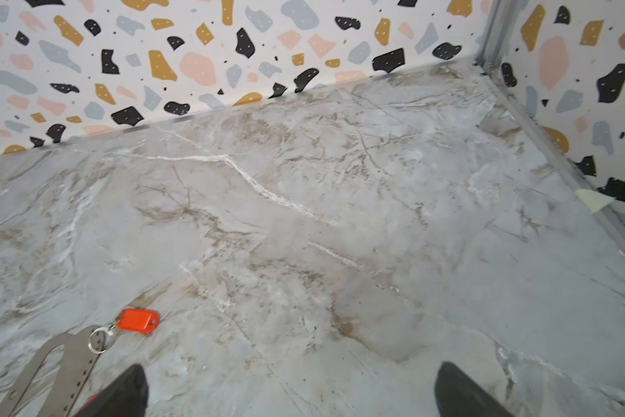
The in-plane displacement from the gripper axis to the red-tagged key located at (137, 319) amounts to 16.7 cm left and 15.7 cm down.
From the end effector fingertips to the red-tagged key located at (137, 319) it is 28.9 cm.
